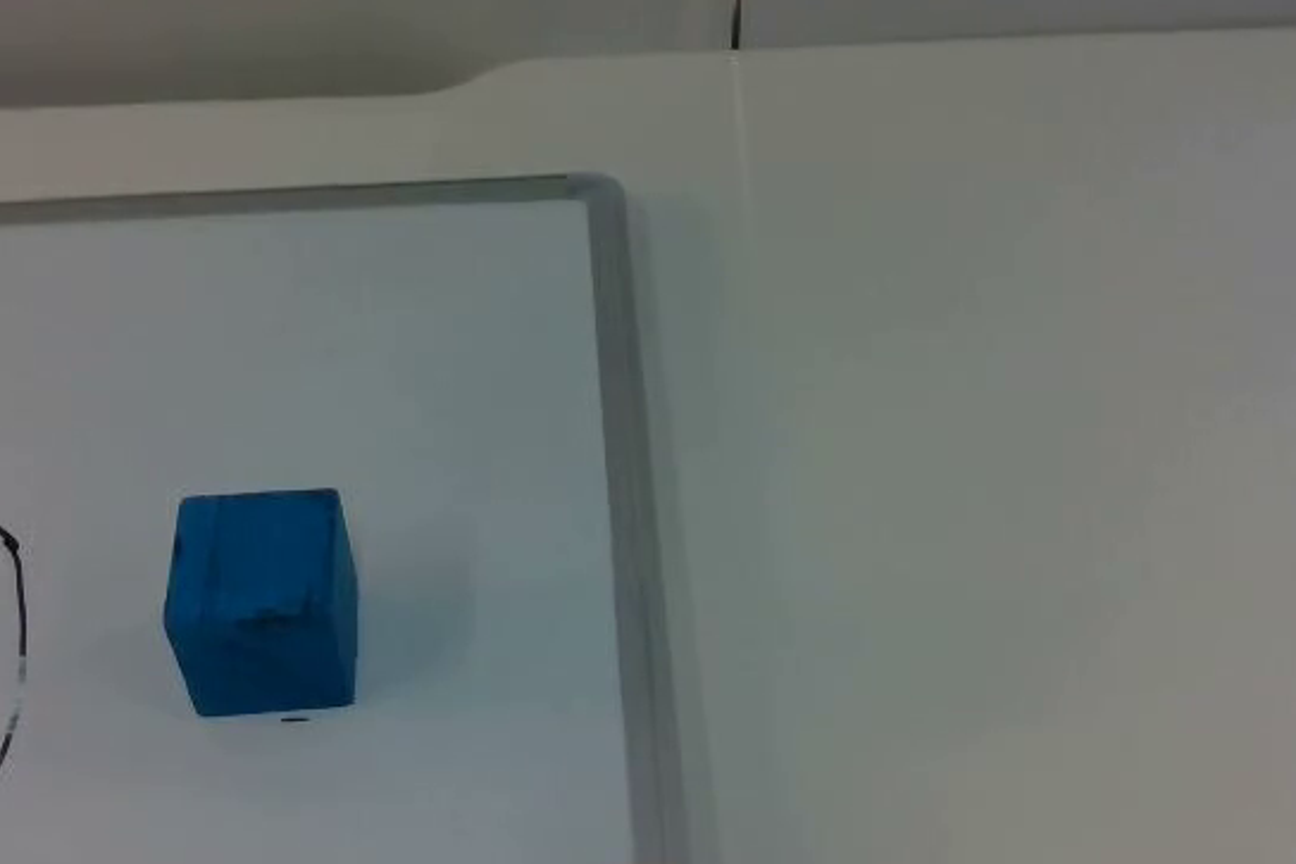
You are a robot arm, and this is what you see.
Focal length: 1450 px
[request] Teleop here, how wide is the blue cube near (x=265, y=600) so I can set the jaws?
[A] 0.11m [B] 0.06m [C] 0.03m
[reply] B
